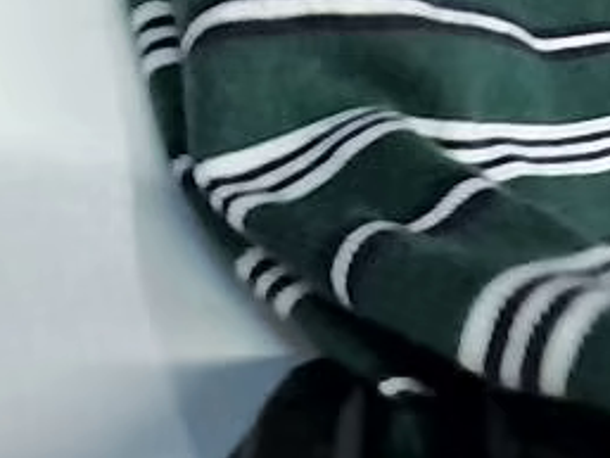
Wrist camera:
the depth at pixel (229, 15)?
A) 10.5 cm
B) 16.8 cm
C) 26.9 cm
A) 10.5 cm
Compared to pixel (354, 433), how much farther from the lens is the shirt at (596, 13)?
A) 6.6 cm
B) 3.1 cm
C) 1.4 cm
A) 6.6 cm
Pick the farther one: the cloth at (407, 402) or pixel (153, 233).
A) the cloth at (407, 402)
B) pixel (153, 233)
B) pixel (153, 233)
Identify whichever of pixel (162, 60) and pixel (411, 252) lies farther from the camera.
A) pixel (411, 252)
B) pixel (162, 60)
B) pixel (162, 60)
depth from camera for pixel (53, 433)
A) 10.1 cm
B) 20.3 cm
A) 10.1 cm
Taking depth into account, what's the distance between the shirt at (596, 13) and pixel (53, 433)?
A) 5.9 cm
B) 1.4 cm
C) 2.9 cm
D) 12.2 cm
D) 12.2 cm
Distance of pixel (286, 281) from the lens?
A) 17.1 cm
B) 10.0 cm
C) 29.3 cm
B) 10.0 cm
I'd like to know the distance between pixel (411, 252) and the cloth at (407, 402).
1.8 cm
